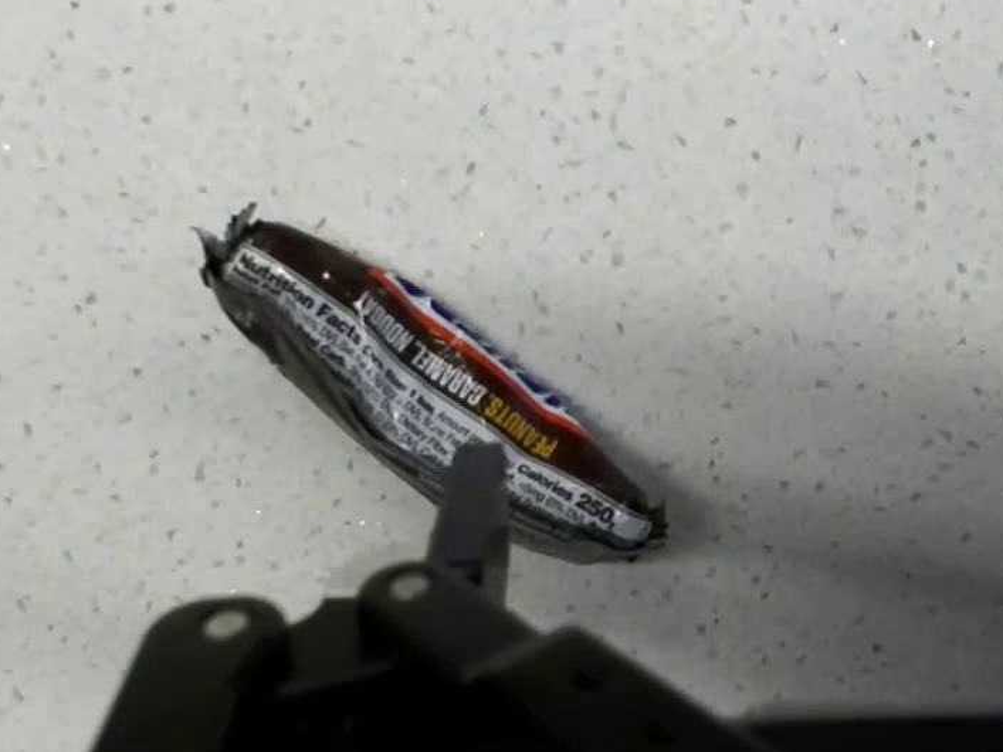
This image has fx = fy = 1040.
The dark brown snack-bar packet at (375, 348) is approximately 3.8 cm in width.
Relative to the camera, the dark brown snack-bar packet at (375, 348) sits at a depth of 23.8 cm.
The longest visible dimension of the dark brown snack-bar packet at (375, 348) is 11.8 cm.
